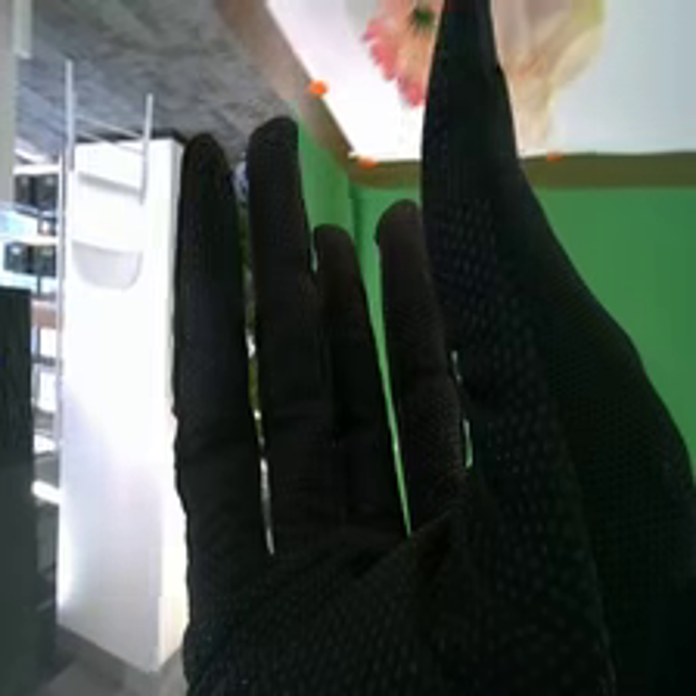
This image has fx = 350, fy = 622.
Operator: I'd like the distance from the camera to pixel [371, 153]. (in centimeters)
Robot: roughly 30.2 centimeters
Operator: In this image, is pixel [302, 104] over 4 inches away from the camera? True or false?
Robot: true
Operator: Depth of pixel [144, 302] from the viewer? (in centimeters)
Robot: roughly 249.5 centimeters
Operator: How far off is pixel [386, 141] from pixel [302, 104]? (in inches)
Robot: roughly 2.8 inches
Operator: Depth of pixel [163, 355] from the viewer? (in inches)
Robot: roughly 97.4 inches
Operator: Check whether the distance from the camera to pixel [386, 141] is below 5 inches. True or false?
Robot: false
